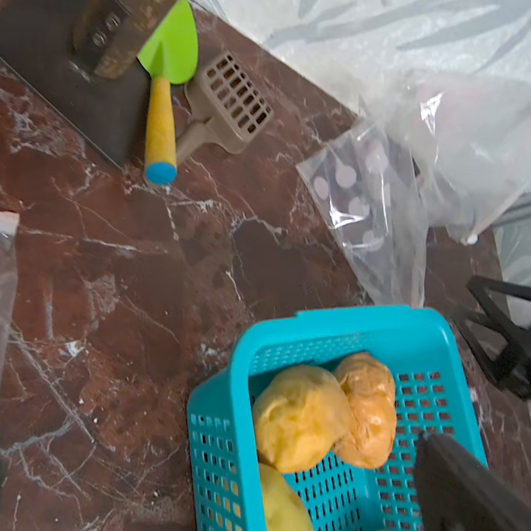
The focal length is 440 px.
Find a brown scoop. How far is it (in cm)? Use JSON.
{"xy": [230, 108], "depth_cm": 42.9}
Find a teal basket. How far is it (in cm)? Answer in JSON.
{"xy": [355, 501], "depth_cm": 40.3}
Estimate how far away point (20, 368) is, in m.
0.274
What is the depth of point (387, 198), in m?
0.513
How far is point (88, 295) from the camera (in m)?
0.314
